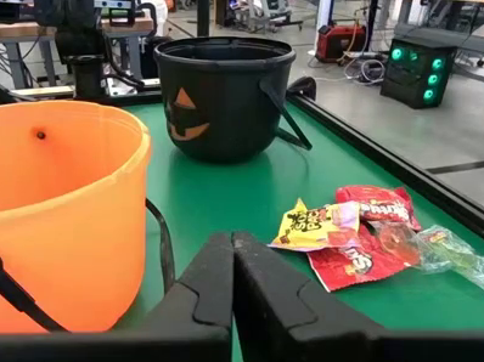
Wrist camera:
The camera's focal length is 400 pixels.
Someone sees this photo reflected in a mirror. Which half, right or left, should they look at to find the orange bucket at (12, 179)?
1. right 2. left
1
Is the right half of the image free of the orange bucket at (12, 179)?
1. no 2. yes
2
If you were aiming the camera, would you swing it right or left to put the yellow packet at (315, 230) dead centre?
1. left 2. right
2
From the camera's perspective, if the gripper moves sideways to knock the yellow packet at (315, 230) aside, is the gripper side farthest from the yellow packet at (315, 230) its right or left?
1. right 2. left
2
